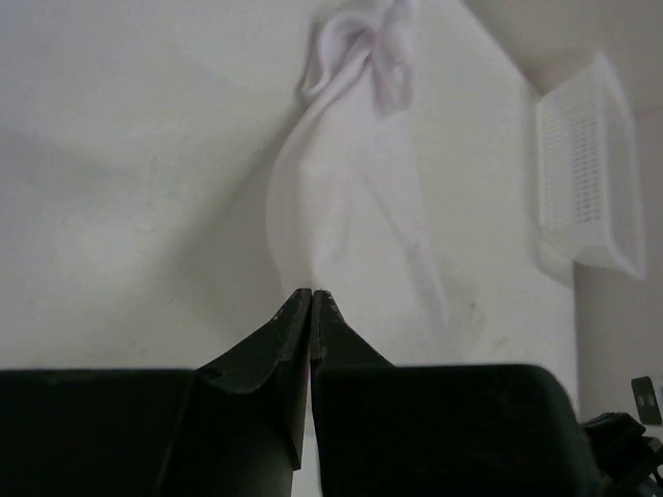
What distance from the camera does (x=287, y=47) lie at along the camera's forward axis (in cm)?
34.3

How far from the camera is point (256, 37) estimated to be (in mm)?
322

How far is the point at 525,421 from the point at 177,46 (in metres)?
0.31

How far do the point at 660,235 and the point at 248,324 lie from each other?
79.8cm

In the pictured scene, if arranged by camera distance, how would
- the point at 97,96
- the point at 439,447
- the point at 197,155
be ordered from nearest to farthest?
1. the point at 439,447
2. the point at 97,96
3. the point at 197,155

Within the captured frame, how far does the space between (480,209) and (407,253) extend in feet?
0.58

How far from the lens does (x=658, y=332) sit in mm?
693

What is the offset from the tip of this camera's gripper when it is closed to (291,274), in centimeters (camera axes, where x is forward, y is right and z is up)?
(17.7, -2.1, 0.0)

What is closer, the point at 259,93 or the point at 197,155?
the point at 197,155

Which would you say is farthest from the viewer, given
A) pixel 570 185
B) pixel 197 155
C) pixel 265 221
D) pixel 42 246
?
pixel 570 185

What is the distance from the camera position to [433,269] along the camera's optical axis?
0.45m

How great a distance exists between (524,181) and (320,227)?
0.46 m

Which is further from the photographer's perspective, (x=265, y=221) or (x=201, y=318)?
(x=265, y=221)

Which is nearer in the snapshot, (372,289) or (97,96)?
(97,96)

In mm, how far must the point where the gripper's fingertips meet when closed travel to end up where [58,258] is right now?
156

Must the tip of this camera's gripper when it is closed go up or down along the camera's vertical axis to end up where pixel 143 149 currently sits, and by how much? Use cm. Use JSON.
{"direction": "up", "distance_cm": 8.3}

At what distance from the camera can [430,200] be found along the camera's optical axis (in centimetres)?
46.2

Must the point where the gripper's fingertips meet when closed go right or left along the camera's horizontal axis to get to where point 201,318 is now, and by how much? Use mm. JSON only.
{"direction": "left", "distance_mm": 76}

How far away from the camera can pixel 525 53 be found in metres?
0.68

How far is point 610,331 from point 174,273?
80.2cm

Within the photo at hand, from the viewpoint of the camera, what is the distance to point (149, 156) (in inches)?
10.08

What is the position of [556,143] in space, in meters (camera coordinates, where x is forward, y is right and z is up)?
(0.676, 0.393, 0.187)

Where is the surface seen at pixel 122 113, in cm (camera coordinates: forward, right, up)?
(24.8, -12.5, 8.7)

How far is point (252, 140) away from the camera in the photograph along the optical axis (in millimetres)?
309

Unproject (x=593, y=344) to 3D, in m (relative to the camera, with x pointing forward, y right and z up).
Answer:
(0.756, 0.509, -0.170)

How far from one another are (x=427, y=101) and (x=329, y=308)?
1.401 feet

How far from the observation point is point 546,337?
25.35 inches
